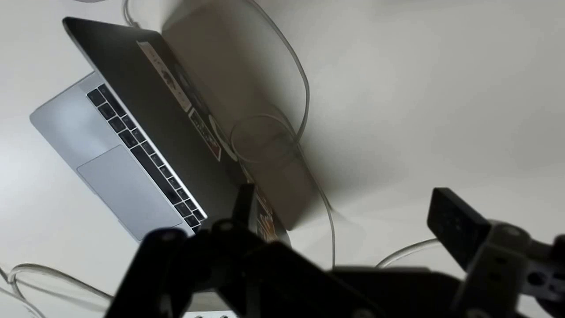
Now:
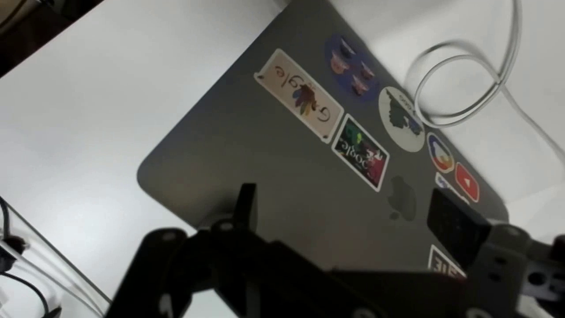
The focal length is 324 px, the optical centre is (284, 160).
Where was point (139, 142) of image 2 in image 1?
[10, 102]
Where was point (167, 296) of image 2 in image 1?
on the gripper
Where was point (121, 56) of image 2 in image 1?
[5, 32]
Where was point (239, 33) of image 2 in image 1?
hidden
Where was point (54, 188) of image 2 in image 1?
out of view
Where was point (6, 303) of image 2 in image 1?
out of view
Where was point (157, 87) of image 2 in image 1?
[32, 65]
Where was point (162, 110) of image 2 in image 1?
[34, 83]
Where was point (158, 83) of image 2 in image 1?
[33, 62]
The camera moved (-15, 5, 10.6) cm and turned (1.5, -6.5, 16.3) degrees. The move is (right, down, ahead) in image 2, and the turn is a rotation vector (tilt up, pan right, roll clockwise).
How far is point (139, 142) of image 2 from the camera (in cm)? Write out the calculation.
Same point in image 1: (10, 102)
Lens distortion: small
Corrected for the turn = (10, 102) rotated by (-1.5, 6.5, -16.3) degrees = (64, 183)
Shift in x = 64 - 139 = -75 px
Pixels from centre = 64 - 284 = -220 px
Depth = (focal length * move right - pixels from centre * move ahead) / shift = (324 * (-15) - (-220) * 10.6) / (-75) = (-4860 - (-2332)) / (-75) = -2528 / (-75) = 33.7 cm
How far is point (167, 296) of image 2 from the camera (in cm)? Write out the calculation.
Same point in image 1: it moves with the camera, so can't triangulate
Estimated depth ~ 8.4 cm
